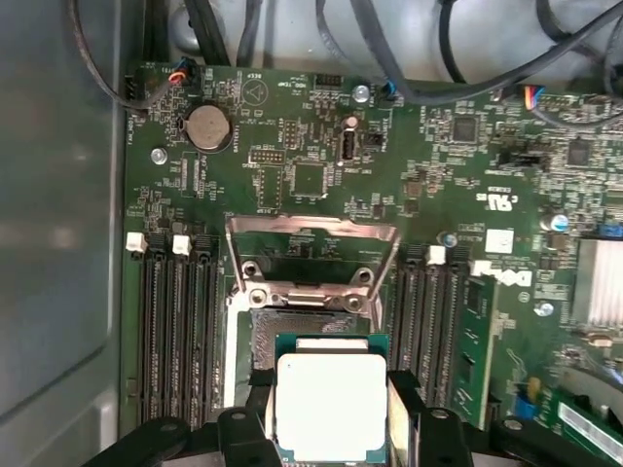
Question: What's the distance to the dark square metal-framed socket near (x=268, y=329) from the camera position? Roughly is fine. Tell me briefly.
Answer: It's roughly 0.19 metres from the lens.

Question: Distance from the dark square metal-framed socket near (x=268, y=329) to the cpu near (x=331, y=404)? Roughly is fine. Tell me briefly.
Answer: roughly 0.06 metres

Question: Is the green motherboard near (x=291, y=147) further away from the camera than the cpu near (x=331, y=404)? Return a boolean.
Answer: True

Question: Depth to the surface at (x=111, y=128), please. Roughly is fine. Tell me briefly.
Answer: 0.18 metres.

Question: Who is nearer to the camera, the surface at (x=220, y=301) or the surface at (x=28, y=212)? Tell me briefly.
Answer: The closer one is the surface at (x=28, y=212).

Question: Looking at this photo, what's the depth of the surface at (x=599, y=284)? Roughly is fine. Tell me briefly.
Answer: About 0.19 metres from the camera.

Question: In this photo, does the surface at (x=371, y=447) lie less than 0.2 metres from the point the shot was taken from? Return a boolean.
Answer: True

